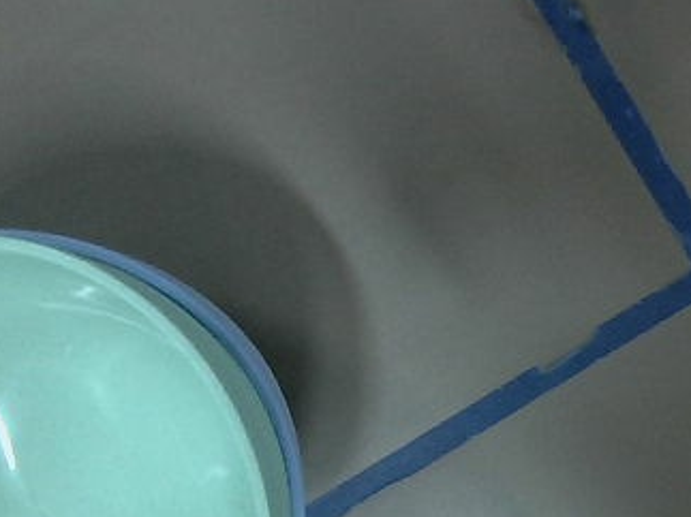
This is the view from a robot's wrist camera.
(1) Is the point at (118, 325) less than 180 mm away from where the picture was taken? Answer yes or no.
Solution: no
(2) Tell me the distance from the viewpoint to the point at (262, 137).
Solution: 322 mm
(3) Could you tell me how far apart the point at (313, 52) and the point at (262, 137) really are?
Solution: 31 mm
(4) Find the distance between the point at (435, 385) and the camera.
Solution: 322 mm
